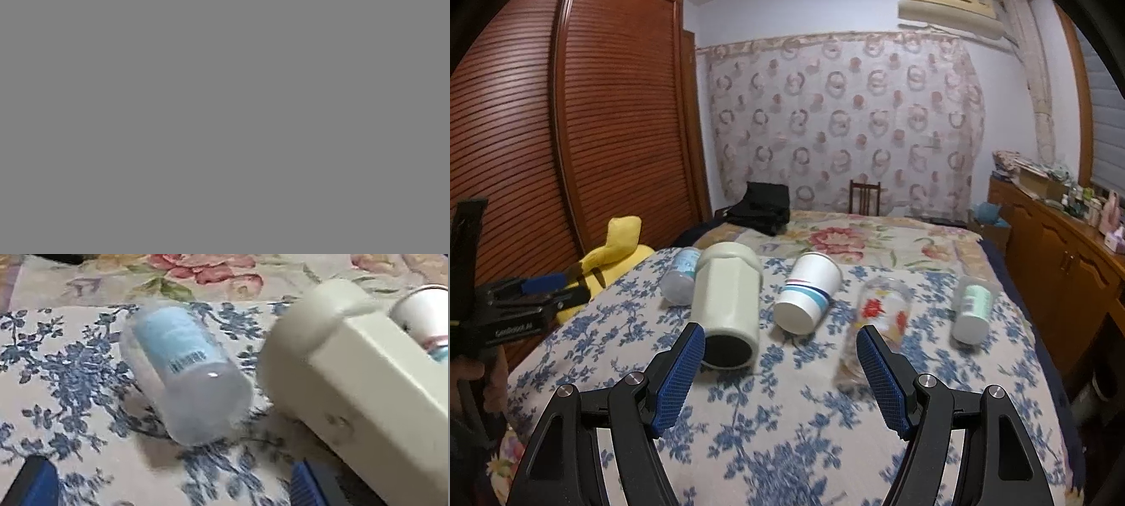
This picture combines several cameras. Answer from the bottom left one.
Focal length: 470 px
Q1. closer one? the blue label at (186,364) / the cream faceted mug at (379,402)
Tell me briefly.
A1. The nearer one is the cream faceted mug.

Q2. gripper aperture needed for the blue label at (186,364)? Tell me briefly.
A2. Looks like 3.8 cm.

